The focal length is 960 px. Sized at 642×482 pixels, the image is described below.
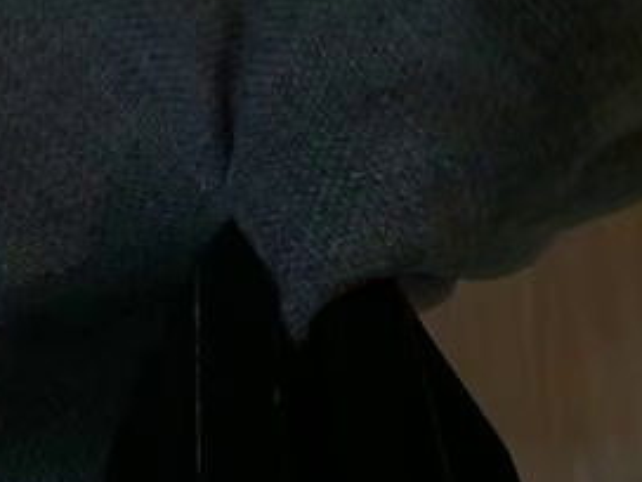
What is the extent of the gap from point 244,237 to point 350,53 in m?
0.021

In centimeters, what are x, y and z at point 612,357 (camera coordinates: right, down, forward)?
(18.8, 7.3, 66.8)

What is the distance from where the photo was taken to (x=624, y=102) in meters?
0.099

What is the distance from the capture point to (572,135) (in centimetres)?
9.6

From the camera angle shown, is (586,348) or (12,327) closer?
(12,327)

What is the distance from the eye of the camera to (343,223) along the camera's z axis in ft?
0.296

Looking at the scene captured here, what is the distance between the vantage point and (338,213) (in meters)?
0.090

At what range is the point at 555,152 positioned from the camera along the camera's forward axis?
9.6 centimetres

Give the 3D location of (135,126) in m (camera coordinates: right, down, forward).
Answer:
(-0.020, -0.012, 0.099)

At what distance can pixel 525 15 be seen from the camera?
0.093 m

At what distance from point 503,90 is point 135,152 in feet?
0.124

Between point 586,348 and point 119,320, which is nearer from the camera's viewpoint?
point 119,320

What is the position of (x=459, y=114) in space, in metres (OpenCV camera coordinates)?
(0.013, -0.012, 0.092)

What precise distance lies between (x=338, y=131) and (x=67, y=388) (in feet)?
0.128

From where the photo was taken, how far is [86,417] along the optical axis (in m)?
0.099

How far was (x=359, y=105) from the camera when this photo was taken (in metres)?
0.092

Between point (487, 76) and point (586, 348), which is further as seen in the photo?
point (586, 348)

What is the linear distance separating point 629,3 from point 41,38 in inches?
2.38

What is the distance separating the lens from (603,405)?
67.2 cm
